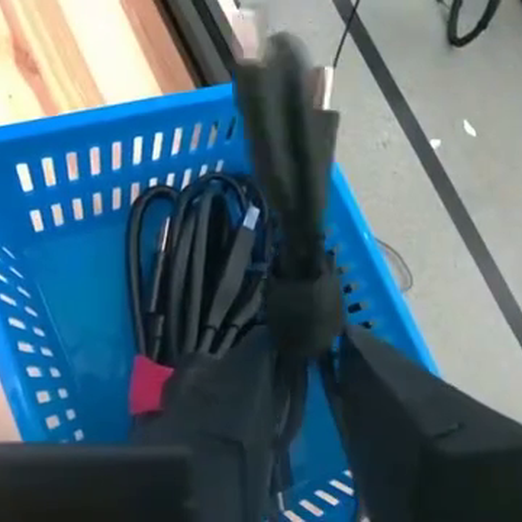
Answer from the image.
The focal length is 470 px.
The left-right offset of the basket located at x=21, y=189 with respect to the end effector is 3.3 inches to the left.
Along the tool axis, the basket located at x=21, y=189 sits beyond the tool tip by 1.7 inches.
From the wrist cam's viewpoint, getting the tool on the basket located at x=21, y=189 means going up.
